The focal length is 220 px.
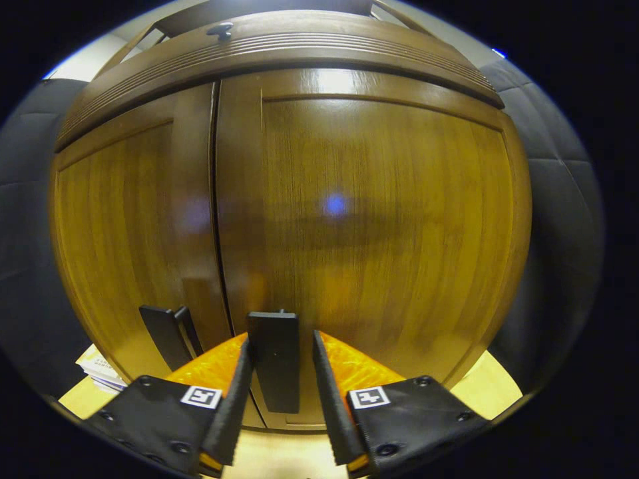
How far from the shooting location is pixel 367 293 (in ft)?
0.43

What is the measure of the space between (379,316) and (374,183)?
0.331 ft

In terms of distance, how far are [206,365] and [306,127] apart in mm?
163

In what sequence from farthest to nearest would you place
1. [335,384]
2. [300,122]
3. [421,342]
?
[421,342], [300,122], [335,384]

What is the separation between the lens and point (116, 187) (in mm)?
110

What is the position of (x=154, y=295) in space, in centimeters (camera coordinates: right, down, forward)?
(-13.2, 5.2, 12.8)

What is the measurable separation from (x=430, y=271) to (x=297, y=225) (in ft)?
0.35

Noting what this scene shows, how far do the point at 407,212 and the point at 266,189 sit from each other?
90mm

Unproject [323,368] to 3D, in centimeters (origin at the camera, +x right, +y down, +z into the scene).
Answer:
(0.5, 7.6, 9.2)

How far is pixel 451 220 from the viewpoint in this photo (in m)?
0.13

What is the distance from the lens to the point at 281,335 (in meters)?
0.11

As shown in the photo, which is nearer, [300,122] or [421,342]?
[300,122]

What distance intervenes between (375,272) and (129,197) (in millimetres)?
198

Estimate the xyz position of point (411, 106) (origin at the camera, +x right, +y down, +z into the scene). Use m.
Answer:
(0.069, -0.102, 0.109)

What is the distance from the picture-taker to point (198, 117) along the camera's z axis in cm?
10.4

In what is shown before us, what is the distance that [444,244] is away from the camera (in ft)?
0.45

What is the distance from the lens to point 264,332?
0.11 m

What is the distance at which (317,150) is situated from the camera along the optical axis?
4.57 inches

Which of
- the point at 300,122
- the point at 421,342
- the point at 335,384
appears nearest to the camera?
the point at 335,384

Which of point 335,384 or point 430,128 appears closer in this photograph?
point 335,384

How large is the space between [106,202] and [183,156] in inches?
3.80

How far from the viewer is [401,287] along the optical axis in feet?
0.47

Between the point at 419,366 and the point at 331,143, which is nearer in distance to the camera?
the point at 331,143
